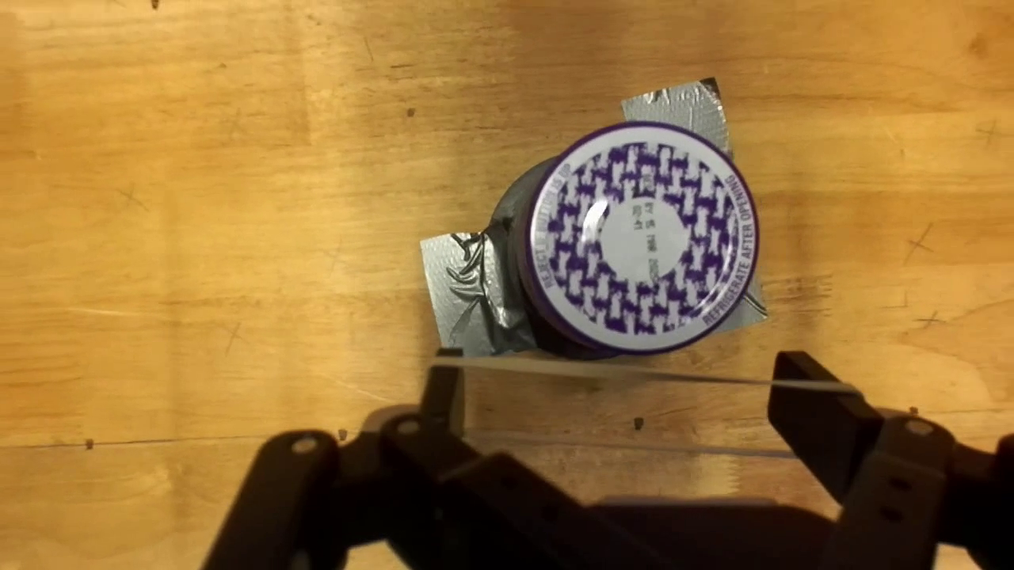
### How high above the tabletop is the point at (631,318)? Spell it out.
one hundred thirty-five millimetres

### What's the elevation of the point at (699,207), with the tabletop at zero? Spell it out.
one hundred thirty-five millimetres

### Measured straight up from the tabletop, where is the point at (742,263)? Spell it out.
one hundred thirty-six millimetres

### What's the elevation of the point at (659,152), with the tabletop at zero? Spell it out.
one hundred thirty-five millimetres

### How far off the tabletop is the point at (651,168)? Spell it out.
one hundred thirty-five millimetres

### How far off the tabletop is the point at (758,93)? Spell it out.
zero millimetres

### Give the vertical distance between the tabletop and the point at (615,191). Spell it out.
one hundred thirty-five millimetres

